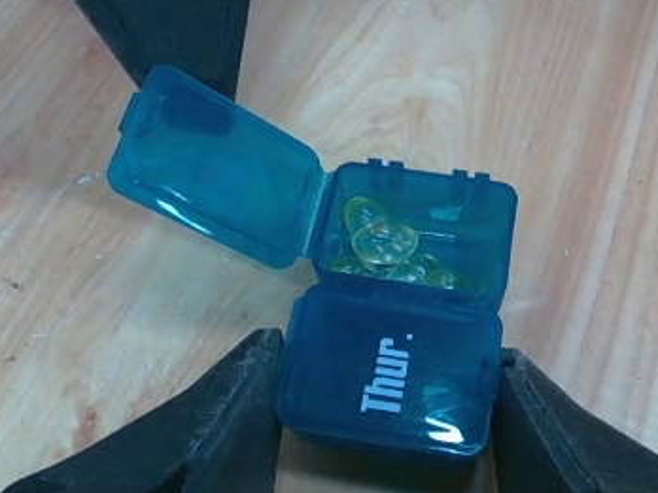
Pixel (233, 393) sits 110 millimetres from the camera.
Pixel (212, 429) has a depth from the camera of 96 millimetres.
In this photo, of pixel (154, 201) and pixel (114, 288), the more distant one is pixel (114, 288).
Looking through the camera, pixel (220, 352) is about 163 millimetres away.
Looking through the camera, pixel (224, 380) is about 117 millimetres away.
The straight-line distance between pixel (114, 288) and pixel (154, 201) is 48 millimetres.
